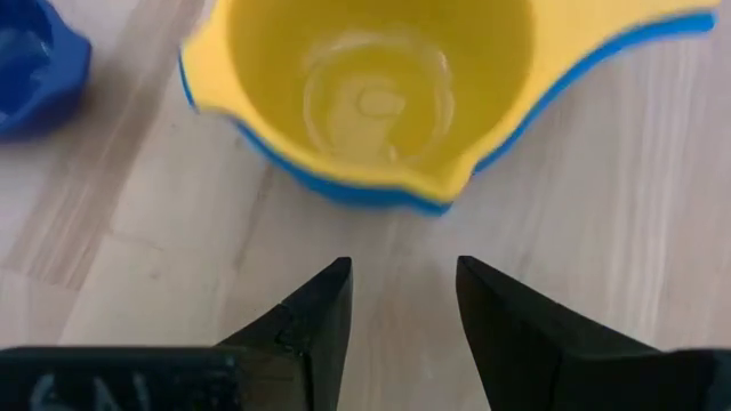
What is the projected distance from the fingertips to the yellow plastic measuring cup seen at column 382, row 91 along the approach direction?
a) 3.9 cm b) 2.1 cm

a

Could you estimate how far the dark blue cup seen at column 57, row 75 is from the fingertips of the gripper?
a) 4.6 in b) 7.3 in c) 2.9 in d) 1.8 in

a

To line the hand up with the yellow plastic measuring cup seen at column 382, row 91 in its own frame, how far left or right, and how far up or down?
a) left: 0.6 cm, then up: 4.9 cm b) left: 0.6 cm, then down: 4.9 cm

a

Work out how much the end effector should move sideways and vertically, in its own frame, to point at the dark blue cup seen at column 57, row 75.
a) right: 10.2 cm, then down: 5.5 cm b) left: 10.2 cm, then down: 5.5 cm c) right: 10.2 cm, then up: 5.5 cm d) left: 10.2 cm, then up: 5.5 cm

d

